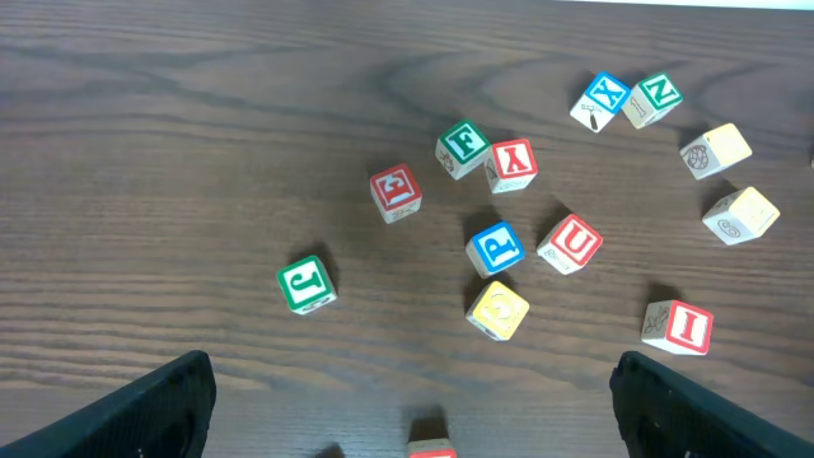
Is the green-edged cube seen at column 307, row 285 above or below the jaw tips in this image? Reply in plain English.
In the image, the green-edged cube seen at column 307, row 285 is above the jaw tips.
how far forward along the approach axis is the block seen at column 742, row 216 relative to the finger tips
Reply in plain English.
The gripper's remaining advance to be level with the block seen at column 742, row 216 is 21.1 cm.
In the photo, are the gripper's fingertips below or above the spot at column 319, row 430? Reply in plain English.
The gripper's fingertips appear above the spot at column 319, row 430 in the photo.
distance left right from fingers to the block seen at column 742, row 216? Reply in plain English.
Taken left-right from the claw, the block seen at column 742, row 216 is located 25.1 cm to the right.
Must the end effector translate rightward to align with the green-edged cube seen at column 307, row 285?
No
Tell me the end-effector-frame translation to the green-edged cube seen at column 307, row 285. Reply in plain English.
Using the gripper's own axes, the move from the fingertips to the green-edged cube seen at column 307, row 285 is 7.0 cm to the left, 8.7 cm down and 16.7 cm forward.
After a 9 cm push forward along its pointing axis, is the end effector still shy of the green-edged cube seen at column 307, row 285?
Yes
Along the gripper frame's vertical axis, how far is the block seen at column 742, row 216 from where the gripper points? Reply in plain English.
The up/down offset of the block seen at column 742, row 216 from the tool axis, in the gripper's own frame, is 5.5 cm down.
